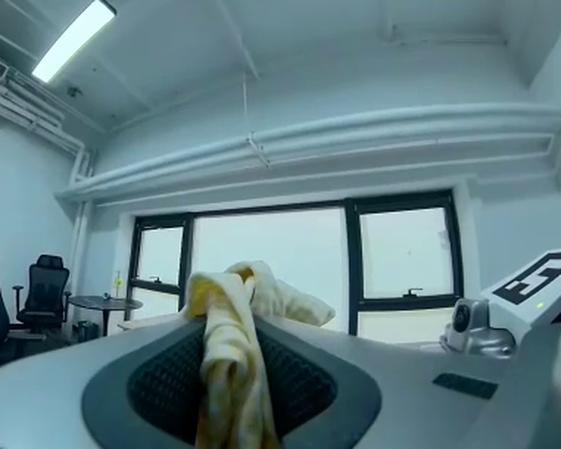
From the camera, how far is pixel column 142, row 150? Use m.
2.54 m

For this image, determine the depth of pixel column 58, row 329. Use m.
2.11 m

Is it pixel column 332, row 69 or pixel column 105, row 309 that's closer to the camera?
pixel column 105, row 309

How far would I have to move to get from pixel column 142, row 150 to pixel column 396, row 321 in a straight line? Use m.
3.56 m

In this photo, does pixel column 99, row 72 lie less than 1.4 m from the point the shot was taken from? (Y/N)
N

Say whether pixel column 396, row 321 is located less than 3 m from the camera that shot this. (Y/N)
Y

